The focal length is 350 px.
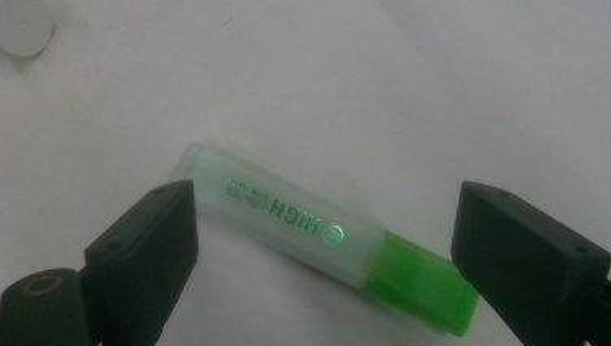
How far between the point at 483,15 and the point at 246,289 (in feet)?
0.534

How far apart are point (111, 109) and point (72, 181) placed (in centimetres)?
3.4

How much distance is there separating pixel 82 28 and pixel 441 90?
164mm

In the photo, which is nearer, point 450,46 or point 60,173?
point 60,173

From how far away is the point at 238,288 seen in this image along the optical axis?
0.135 metres

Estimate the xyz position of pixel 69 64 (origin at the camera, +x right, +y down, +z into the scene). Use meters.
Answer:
(-0.105, -0.048, 0.151)

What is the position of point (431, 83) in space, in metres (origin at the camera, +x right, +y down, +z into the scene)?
(0.056, -0.040, 0.159)

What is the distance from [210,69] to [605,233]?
0.587 ft

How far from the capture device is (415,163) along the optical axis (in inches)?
5.90

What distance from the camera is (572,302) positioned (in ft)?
0.206

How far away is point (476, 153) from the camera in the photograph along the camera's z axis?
6.00 inches

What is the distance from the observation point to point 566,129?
157mm

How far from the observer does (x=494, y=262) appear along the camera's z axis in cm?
7.8

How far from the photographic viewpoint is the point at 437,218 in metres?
0.145

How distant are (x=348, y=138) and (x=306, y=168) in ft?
0.073

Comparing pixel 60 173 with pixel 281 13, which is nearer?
pixel 60 173

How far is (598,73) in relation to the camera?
16.4 centimetres

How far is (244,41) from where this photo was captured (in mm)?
158

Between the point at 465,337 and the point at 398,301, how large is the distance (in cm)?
3.4

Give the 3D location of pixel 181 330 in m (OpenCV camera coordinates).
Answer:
(-0.047, 0.059, 0.130)

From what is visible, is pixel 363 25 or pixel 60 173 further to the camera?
pixel 363 25
